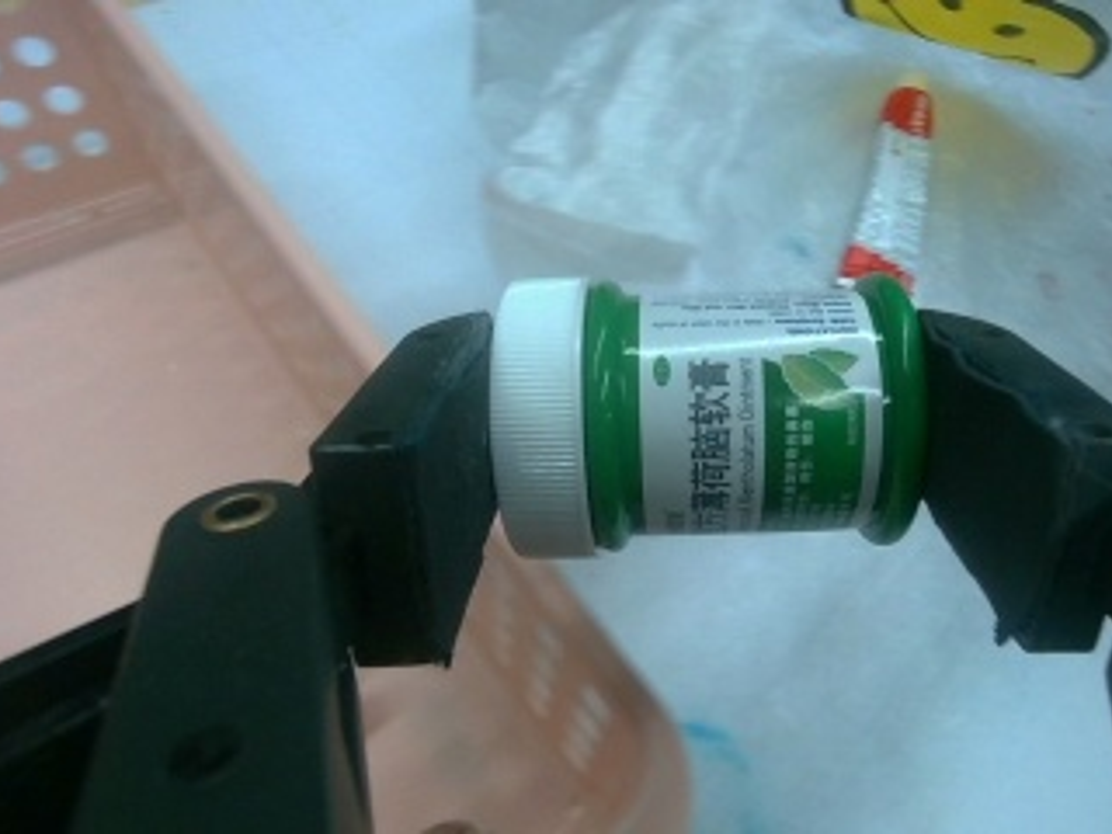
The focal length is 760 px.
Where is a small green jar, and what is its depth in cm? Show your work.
Position in the image: (703, 411)
Edge pixels: (491, 417), (926, 417)
Size in the image = 926 − 491 = 435 px
Actual size ≈ 5.1 cm
Distance from the camera = focal length × actual size / size in the image = 760 × 5.1 / 435 = 8.9 cm
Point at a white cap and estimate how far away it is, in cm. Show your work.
Position in the image: (536, 450)
Edge pixels: (536, 283), (543, 554)
Size in the image = √((543 − 536)² + (554 − 283)²) = 271 px
Actual size ≈ 3.3 cm
Distance from the camera = focal length × actual size / size in the image = 760 × 3.3 / 271 = 9.3 cm
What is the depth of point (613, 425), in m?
0.09
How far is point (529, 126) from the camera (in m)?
0.31
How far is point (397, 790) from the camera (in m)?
0.18
